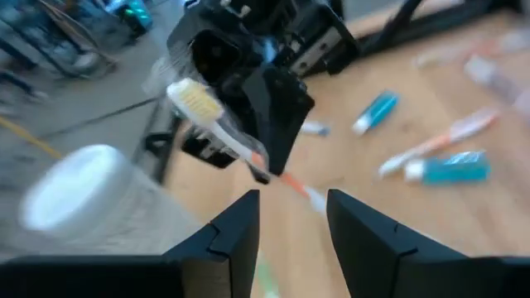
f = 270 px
Does the end effector need a leftward or rightward shift to align with the toothbrush at pixel (197, 104)?
Left.
Would the gripper still be short of the toothbrush at pixel (197, 104) after advancing 2 cm in the direction it points? Answer yes or no.
Yes.
by how far is the toothbrush at pixel (197, 104) above or below the gripper axis in the wrist cam image
Give it in cm.
Up: 3.0 cm.
